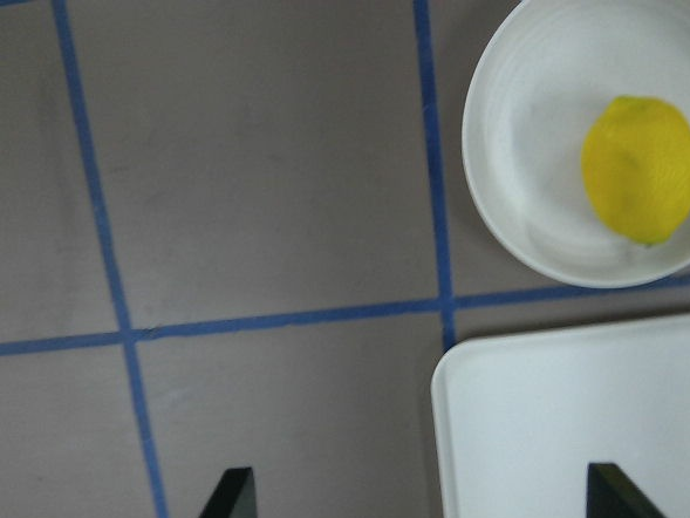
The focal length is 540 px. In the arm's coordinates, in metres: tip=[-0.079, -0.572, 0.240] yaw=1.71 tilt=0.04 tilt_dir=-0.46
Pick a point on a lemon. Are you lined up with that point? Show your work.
Lemon: at (641, 152)
Where the gripper would land: (402, 312)
Offset right in the picture ≈ 0.136 m
Offset up in the picture ≈ 0.103 m
Picture right, in the arm's axes = (cos(yaw), sin(yaw)) = (cos(1.71), sin(1.71)) = (-0.139, 0.990)
Picture up, in the arm's axes = (-sin(yaw), cos(yaw)) = (-0.990, -0.139)
Move = offset right × picture right + offset up × picture up = 0.136 × (-0.139, 0.990) + 0.103 × (-0.990, -0.139) = (-0.121, 0.120) m
New position = tip + move = (-0.079, -0.572) + (-0.121, 0.120) = (-0.200, -0.452) m
Distance to move = √((-0.121)² + 0.120²) = 0.170 m
Lined up (within 0.02 m)? 0.170 ≥ 0.02, so no
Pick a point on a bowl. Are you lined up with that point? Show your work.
Bowl: at (560, 58)
Where the gripper would land: (402, 312)
Offset right in the picture ≈ 0.105 m
Offset up in the picture ≈ 0.169 m
Picture right, in the arm's axes = (cos(yaw), sin(yaw)) = (cos(1.71), sin(1.71)) = (-0.139, 0.990)
Picture up, in the arm's axes = (-sin(yaw), cos(yaw)) = (-0.990, -0.139)
Move = offset right × picture right + offset up × picture up = 0.105 × (-0.139, 0.990) + 0.169 × (-0.990, -0.139) = (-0.182, 0.080) m
New position = tip + move = (-0.079, -0.572) + (-0.182, 0.080) = (-0.261, -0.492) m
Distance to move = √((-0.182)² + 0.080²) = 0.199 m
Lined up (within 0.02 m)? 0.199 ≥ 0.02, so no
